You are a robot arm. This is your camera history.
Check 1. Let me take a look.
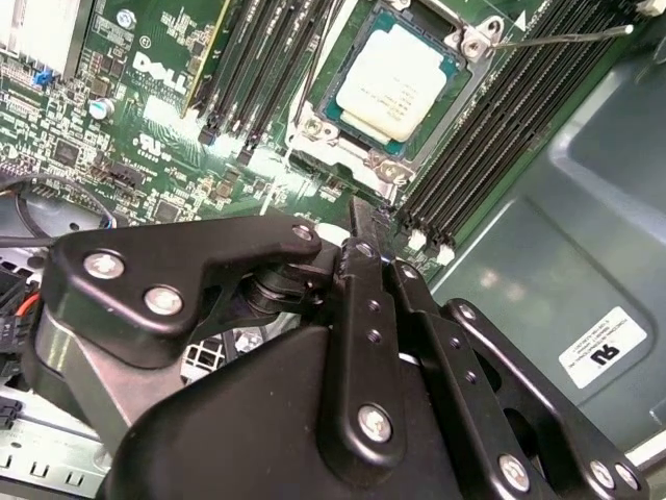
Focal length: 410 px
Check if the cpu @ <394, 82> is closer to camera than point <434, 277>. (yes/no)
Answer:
yes
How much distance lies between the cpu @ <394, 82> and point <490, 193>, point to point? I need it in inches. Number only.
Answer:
3.4
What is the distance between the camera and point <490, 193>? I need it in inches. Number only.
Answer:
9.2
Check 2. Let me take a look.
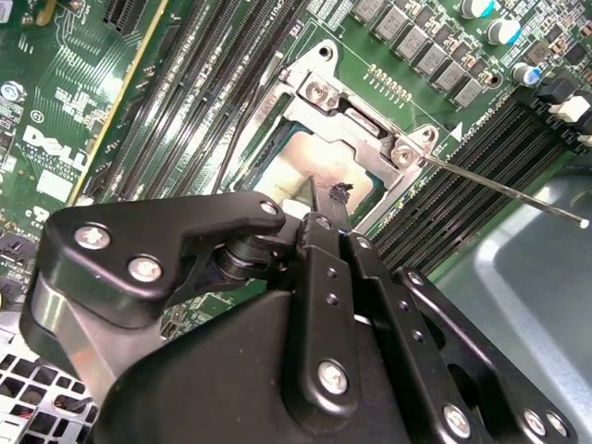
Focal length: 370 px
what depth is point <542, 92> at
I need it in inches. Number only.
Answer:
5.3
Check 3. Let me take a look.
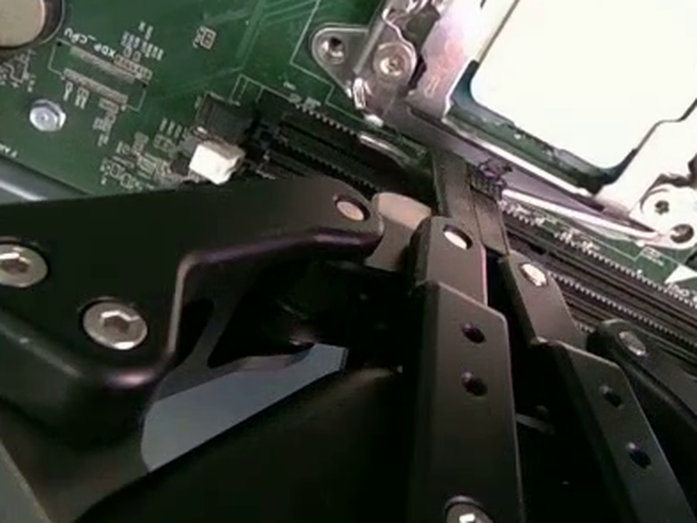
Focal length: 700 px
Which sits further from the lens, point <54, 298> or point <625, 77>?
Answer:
point <625, 77>
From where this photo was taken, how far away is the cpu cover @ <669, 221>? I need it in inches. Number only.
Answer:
6.2
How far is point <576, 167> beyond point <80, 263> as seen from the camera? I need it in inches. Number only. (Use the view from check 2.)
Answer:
4.0
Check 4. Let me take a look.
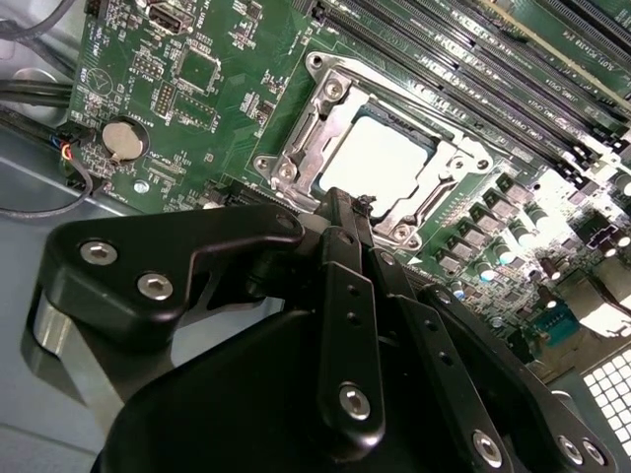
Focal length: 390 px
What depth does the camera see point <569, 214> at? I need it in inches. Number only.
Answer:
8.0
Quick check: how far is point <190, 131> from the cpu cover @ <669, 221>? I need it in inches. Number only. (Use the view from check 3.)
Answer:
4.5
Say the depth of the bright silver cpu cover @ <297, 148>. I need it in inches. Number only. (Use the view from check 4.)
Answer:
7.3
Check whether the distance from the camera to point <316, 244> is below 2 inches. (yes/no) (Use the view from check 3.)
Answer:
no
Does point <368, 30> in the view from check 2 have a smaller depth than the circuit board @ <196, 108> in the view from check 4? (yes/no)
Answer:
yes
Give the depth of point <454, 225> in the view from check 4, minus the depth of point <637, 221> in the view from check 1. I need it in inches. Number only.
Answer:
2.1
